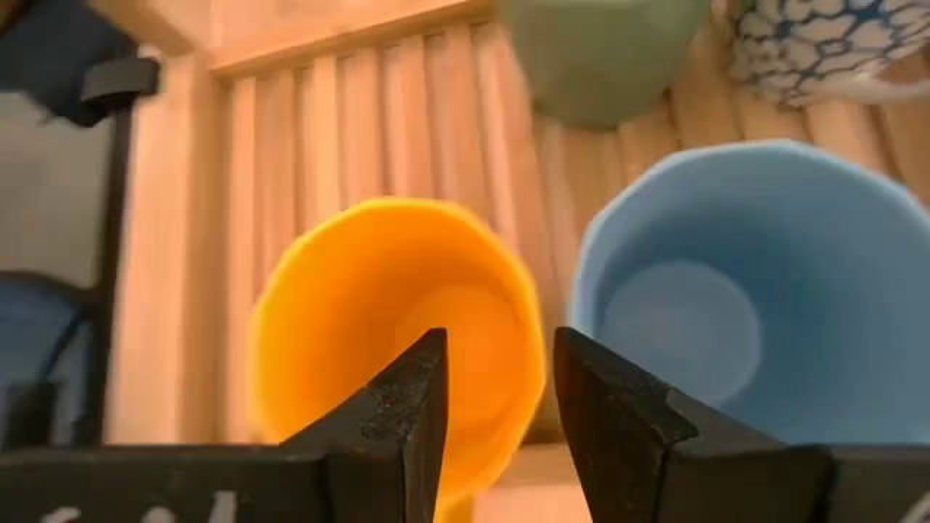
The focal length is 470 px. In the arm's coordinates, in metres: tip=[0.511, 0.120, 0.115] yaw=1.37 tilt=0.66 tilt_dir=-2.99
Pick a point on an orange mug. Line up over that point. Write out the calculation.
Orange mug: at (385, 327)
Spot straight below the gripper: (548, 365)
Error right in the image: about -0.064 m
Error up in the image: about 0.015 m
Image right, in the arm's axes = (cos(yaw), sin(yaw)) = (cos(1.37), sin(1.37)) = (0.199, 0.980)
Image up, in the arm's axes = (-sin(yaw), cos(yaw)) = (-0.980, 0.199)
Move = error right * image right + error up * image up = -0.064 * (0.199, 0.980) + 0.015 * (-0.980, 0.199) = (-0.027, -0.060) m
New position = tip + move = (0.511, 0.120) + (-0.027, -0.060) = (0.484, 0.060) m
Distance to move = sqrt((-0.027)^2 + (-0.060)^2) = 0.066 m
Lined up already (within 0.02 m)? 0.066 >= 0.02, so no
